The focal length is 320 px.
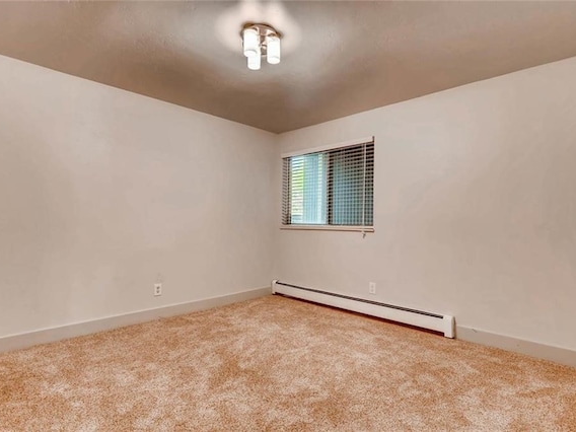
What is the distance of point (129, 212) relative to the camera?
3052mm

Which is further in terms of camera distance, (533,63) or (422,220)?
(422,220)

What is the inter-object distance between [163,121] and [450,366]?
3275 mm

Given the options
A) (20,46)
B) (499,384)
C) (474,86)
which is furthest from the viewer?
(474,86)

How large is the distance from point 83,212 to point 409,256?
2.95 metres

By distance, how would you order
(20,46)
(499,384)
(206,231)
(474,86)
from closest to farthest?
(499,384) < (20,46) < (474,86) < (206,231)

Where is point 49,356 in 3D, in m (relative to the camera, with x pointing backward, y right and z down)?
(-2.31, -1.68, 0.99)

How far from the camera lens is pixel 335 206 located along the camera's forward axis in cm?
381

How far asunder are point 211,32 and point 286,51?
515mm

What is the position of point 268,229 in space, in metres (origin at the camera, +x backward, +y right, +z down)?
(-4.32, -0.26, 0.18)

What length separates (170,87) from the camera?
292 centimetres

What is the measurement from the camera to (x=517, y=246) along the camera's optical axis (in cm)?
245

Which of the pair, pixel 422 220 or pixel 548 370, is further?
pixel 422 220

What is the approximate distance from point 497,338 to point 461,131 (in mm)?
1721

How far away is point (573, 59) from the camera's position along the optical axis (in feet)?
7.29

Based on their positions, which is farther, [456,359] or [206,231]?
[206,231]

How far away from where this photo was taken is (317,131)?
393 cm

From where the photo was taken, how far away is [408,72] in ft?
8.29

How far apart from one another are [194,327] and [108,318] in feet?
2.45

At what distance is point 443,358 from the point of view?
2.30 m

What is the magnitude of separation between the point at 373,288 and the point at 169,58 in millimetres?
2770

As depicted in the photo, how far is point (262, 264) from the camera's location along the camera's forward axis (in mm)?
4228

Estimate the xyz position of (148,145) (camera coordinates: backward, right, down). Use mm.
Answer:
(-3178, -1359, -689)
